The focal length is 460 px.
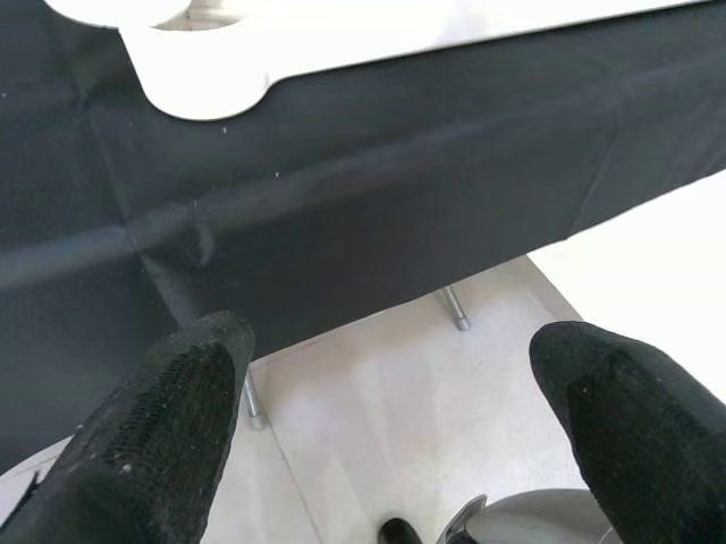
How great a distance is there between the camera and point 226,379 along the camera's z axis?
82 mm

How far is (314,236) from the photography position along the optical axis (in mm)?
217

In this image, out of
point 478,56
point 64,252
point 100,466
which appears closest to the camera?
point 100,466

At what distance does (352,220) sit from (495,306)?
2.678 ft

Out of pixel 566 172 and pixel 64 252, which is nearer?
pixel 64 252

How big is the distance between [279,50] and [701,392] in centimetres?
19.4

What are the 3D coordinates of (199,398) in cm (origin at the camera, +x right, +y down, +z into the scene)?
(-2.7, 2.1, 7.1)

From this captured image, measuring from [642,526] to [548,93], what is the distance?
0.234 metres

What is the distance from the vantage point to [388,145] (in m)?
0.213

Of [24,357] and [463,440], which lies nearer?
[24,357]

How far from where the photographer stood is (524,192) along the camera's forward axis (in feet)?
0.885

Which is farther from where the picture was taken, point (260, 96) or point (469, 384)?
point (469, 384)

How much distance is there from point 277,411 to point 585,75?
72.9cm

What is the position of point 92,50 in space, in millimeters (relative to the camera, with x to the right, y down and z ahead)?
(-141, -110, 231)

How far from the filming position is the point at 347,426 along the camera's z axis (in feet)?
2.696

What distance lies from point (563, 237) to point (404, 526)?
59.9cm

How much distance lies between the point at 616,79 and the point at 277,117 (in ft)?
0.652

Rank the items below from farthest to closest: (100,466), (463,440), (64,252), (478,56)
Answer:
(463,440)
(478,56)
(64,252)
(100,466)

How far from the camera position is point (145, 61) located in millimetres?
188

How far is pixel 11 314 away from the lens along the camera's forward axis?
17.6 centimetres

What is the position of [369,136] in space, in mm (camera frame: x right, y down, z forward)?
(0, -61, 214)

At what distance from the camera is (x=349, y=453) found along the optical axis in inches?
31.47

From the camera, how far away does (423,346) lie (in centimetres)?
91.5
